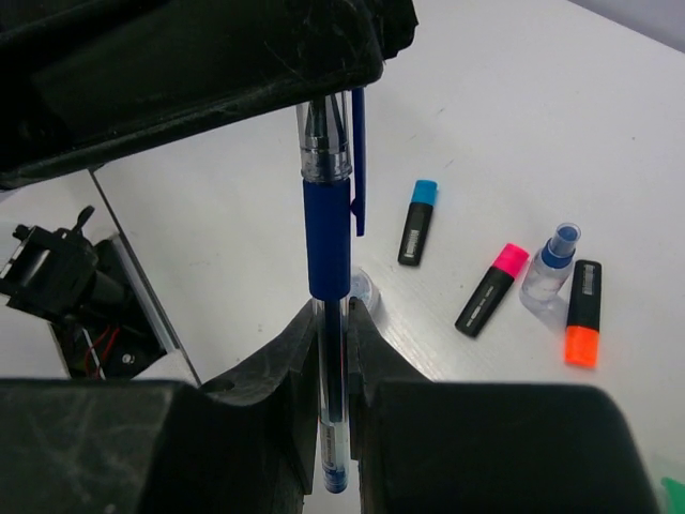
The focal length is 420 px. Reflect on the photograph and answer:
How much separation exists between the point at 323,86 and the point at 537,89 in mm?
551

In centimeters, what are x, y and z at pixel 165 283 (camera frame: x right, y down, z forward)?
(-23.1, 3.6, 51.8)

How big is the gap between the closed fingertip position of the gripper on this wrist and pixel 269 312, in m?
0.34

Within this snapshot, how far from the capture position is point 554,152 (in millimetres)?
489

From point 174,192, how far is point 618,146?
562 millimetres

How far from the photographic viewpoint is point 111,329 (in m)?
0.49

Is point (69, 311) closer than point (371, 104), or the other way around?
point (69, 311)

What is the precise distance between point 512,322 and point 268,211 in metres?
0.32

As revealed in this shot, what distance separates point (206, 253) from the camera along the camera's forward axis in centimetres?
52.5

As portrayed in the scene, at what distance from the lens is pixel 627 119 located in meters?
0.49

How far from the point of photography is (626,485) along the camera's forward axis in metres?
0.03

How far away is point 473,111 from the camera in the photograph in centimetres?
54.0

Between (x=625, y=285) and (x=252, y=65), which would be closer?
(x=252, y=65)

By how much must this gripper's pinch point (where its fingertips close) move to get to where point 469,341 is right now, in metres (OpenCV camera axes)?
(0.121, 0.067, 0.264)

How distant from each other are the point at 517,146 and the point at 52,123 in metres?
0.50

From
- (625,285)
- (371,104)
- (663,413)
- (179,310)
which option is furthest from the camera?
(371,104)

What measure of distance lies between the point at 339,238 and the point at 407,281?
1.198 ft

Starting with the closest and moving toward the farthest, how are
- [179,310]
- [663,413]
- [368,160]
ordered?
[663,413] → [179,310] → [368,160]

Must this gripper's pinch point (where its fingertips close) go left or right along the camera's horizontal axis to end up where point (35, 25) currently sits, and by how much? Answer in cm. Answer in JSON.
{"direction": "left", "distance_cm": 5.1}

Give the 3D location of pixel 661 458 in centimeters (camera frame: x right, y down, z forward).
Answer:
(25.3, 16.7, 33.9)

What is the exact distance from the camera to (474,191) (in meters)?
0.49

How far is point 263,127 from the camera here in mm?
604

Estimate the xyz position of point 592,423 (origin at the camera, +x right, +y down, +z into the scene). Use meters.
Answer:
(0.019, 0.013, 0.033)

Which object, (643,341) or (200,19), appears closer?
(200,19)

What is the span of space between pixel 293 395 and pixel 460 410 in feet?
0.13

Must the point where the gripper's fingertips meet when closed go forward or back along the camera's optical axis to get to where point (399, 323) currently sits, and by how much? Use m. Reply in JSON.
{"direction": "forward", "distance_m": 0.286}

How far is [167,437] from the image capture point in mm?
31
